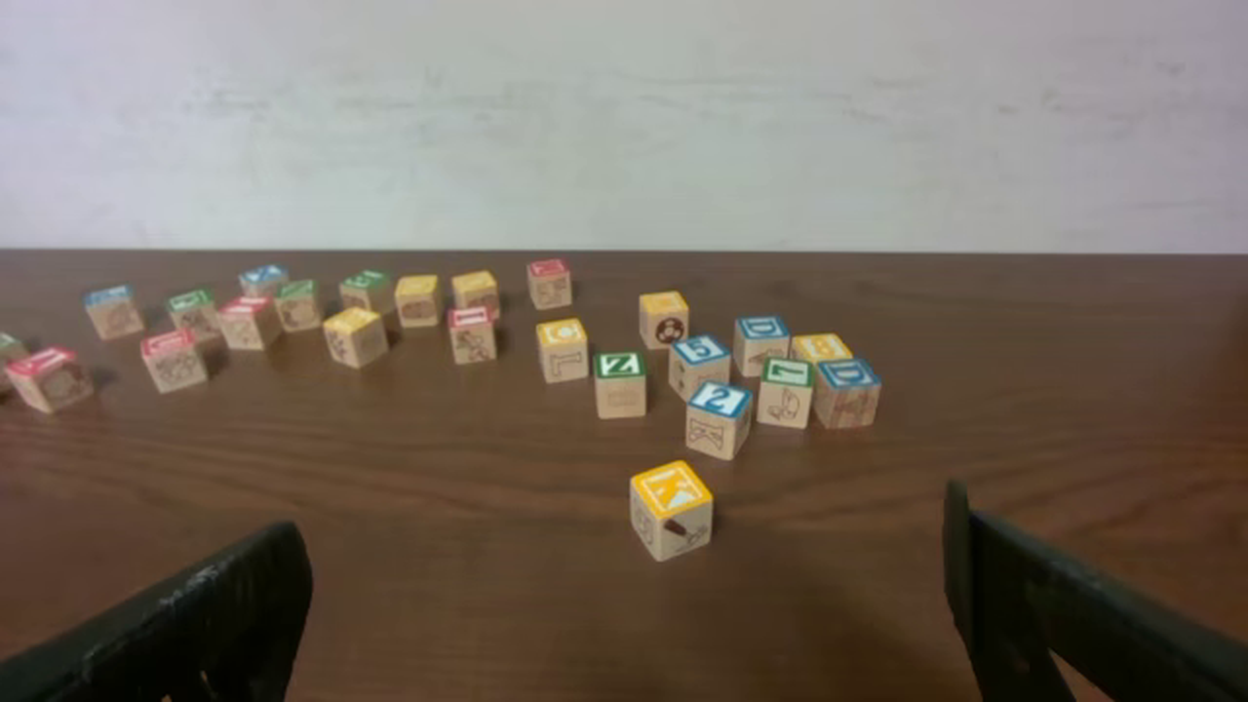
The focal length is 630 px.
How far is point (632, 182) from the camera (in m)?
0.580
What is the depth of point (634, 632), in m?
0.269
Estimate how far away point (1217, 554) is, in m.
0.296
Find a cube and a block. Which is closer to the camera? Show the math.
Cube: pixel (847, 387), depth ~ 36.6 cm
Block: pixel (669, 496), depth ~ 29.5 cm
Depths: 29.5 < 36.6
Closer: block
